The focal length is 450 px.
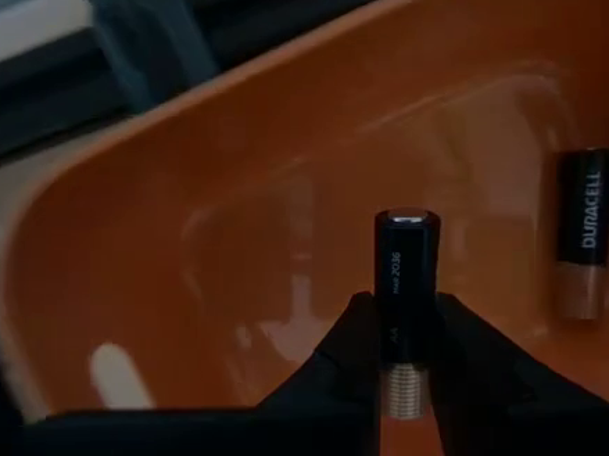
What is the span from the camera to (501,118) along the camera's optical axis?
0.416 ft

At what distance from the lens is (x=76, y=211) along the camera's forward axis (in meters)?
0.098

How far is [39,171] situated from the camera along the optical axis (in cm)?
14.8

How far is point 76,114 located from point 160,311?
5.8 cm

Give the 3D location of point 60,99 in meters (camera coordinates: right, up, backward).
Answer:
(-0.065, 0.035, -0.129)

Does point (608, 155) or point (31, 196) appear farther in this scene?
point (608, 155)

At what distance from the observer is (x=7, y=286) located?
0.090 metres

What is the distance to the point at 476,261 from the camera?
0.133m

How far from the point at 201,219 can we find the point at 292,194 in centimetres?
2.8

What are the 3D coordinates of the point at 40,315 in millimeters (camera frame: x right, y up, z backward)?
(-52, -17, -95)

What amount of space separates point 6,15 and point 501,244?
0.539 ft

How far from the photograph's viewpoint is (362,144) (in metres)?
0.133

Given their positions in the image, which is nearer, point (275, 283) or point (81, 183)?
point (81, 183)

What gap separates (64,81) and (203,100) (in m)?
0.067

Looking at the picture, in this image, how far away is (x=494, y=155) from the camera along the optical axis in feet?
0.422

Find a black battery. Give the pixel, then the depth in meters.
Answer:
(405, 276), 0.088 meters

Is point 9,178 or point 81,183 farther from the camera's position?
point 9,178

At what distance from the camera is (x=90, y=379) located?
0.102 metres
